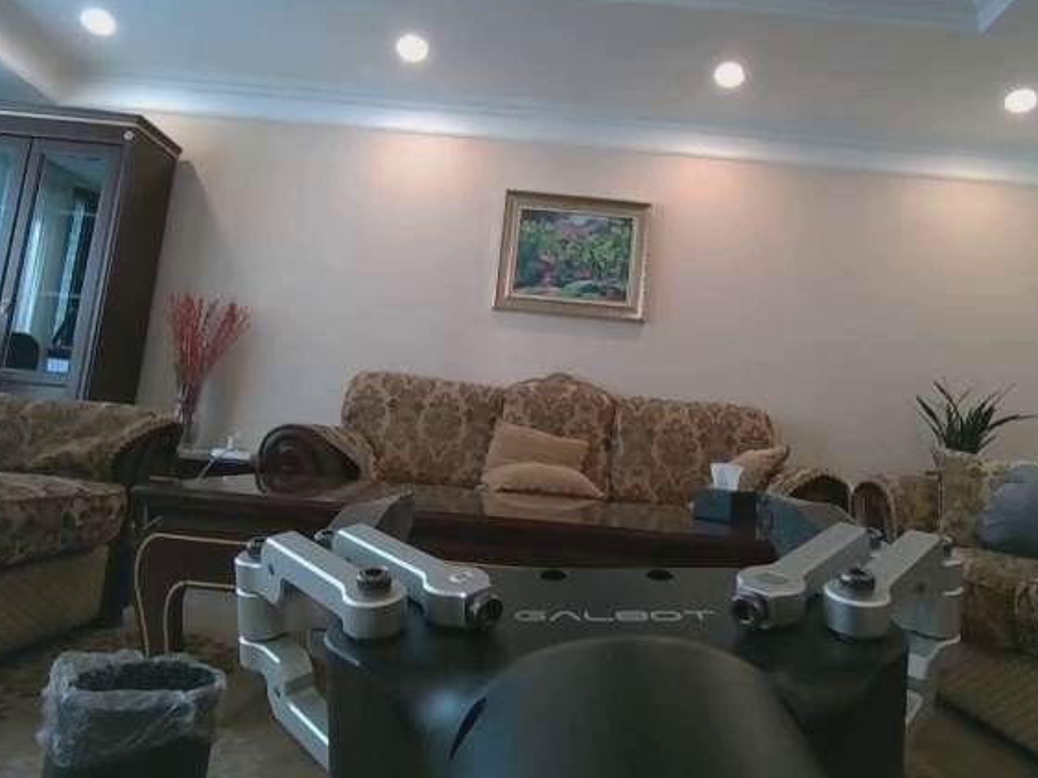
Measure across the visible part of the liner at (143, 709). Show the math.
Actual span ≈ 23.6 cm
Edges: (43, 709), (218, 709)
Span in pixels = 218 − 43 = 175 px
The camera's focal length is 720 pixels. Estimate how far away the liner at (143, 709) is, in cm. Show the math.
Depth = focal length × actual span / span in pixels = 720 × 23.6 / 175 = 97.1 cm
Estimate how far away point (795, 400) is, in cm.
375.7
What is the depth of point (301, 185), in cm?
391.0
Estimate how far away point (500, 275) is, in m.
3.832
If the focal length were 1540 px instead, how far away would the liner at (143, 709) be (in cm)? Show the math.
Depth = focal length × actual span / span in pixels = 1540 × 23.6 / 175 = 207.7 cm
